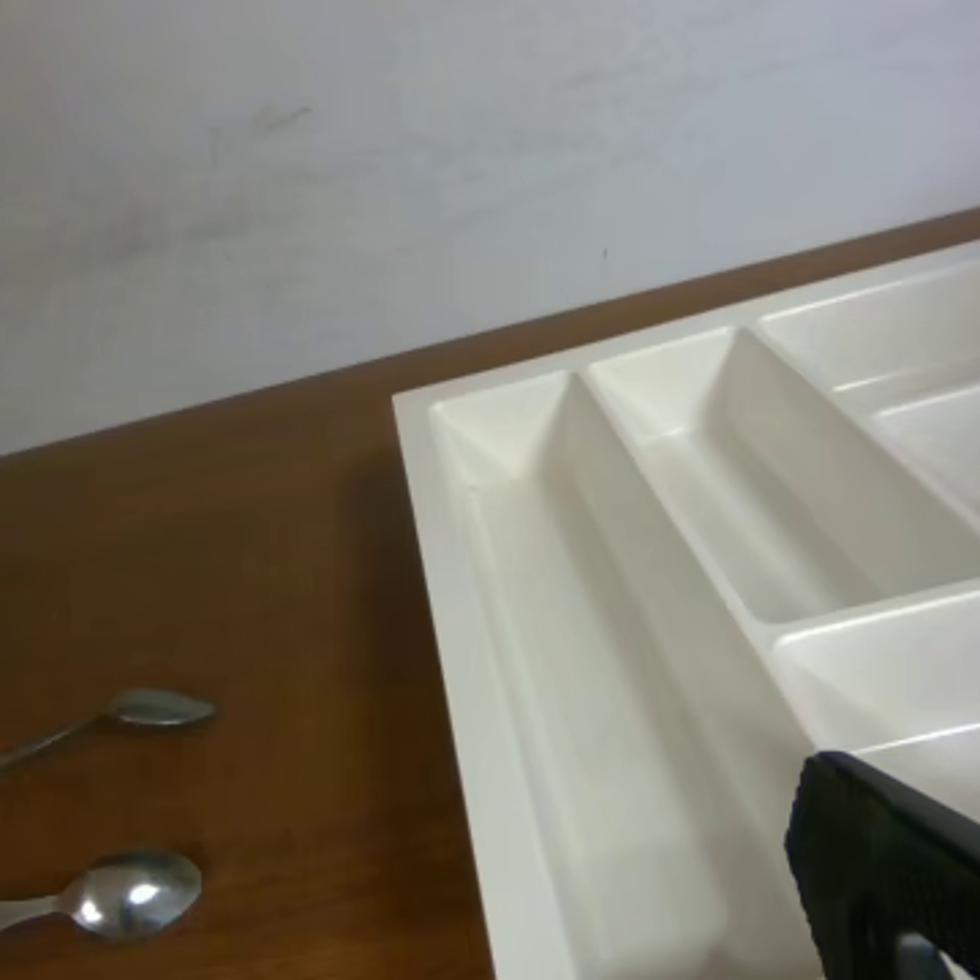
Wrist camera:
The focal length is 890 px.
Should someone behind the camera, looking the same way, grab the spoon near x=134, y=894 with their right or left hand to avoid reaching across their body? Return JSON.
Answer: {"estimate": "left"}
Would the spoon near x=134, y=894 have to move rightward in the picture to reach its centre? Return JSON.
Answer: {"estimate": "yes"}
